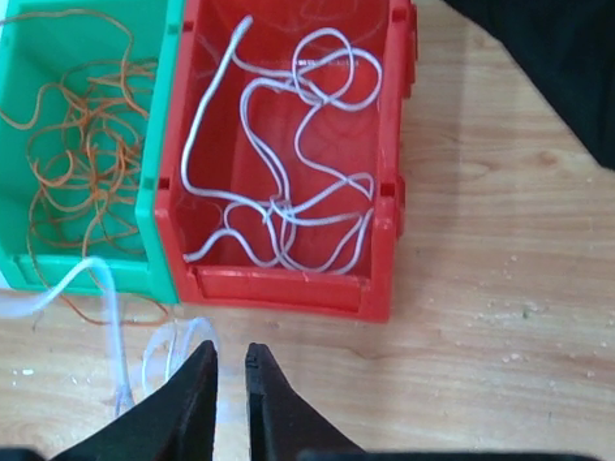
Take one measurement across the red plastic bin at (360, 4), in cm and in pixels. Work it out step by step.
Physical size ≈ 11.9 cm
Opposite edges: (167, 128), (399, 149)
Apparent size = √((399 − 167)² + (149 − 128)²) = 233 px
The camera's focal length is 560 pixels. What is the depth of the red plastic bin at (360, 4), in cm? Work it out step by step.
Distance = focal length × physical size ÷ apparent size = 560 × 11.9 ÷ 233 = 28.6 cm
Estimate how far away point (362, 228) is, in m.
0.318
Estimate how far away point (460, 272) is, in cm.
31.6
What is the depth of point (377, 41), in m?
0.326
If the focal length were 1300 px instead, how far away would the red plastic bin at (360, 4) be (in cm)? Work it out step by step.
Distance = focal length × physical size ÷ apparent size = 1300 × 11.9 ÷ 233 = 66.4 cm
